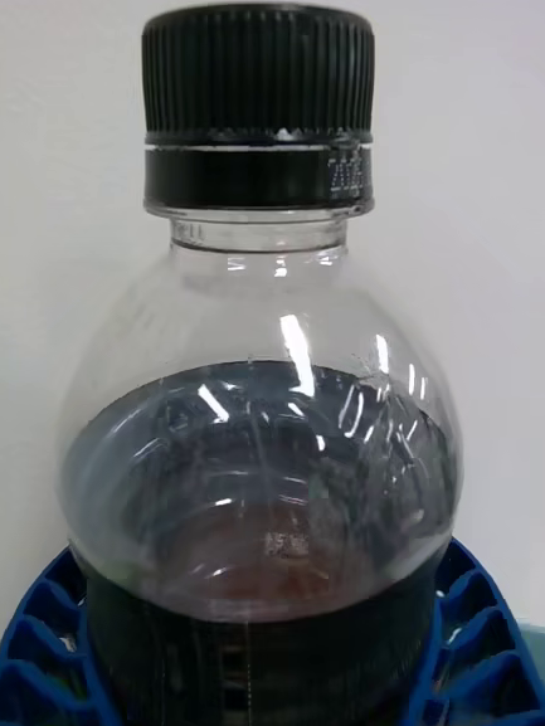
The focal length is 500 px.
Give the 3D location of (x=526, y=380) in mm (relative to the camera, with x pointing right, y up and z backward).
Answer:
(134, -9, -261)

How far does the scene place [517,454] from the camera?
10.80 inches

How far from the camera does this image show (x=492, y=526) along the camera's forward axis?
28.5 cm

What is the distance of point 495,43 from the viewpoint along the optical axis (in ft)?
0.717

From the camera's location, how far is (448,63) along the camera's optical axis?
215mm

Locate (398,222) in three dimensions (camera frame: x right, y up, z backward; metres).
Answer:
(0.056, 0.063, -0.222)

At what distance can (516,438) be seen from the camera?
0.270 metres

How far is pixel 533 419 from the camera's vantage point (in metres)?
0.269

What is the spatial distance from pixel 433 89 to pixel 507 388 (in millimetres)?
149

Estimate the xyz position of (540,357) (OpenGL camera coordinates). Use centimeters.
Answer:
(14.0, 0.3, -25.9)

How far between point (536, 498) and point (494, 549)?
3.8cm

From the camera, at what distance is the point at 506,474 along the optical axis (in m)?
0.277

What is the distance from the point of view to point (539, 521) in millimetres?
294

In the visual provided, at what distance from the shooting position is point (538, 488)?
0.286m
